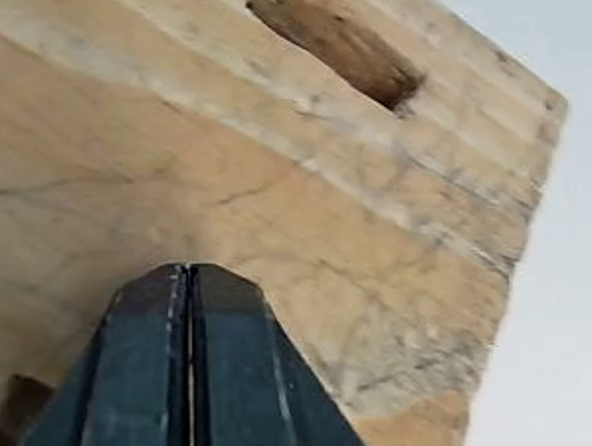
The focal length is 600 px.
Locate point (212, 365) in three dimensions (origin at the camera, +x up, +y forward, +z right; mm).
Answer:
(-16, 65, -9)

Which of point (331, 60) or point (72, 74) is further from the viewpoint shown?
point (331, 60)

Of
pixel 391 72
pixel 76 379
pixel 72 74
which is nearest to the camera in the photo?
pixel 76 379

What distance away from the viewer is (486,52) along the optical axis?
0.14m

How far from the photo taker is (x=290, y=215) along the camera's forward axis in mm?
110

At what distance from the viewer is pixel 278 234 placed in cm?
10.8

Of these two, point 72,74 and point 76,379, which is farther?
point 72,74

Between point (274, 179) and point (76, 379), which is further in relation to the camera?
point (274, 179)

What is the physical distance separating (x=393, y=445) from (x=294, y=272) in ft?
0.11

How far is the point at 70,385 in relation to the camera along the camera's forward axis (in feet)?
0.21

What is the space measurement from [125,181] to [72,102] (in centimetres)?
1.6

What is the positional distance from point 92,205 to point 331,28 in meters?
0.07

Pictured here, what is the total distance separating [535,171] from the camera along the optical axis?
0.441 ft

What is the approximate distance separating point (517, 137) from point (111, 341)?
99mm

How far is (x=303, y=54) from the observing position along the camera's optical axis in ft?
0.40

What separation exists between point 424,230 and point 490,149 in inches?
0.93

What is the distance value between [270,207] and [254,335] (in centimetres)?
4.1

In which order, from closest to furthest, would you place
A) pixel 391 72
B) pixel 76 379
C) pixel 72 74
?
1. pixel 76 379
2. pixel 72 74
3. pixel 391 72

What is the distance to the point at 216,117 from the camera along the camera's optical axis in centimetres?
10.8

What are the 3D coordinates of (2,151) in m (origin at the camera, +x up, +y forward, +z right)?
(0.012, 0.089, -0.046)

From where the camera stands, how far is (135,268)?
9.5 cm

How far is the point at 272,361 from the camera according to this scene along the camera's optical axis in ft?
0.22

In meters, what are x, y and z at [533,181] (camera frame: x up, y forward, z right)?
(0.008, 0.133, 0.046)
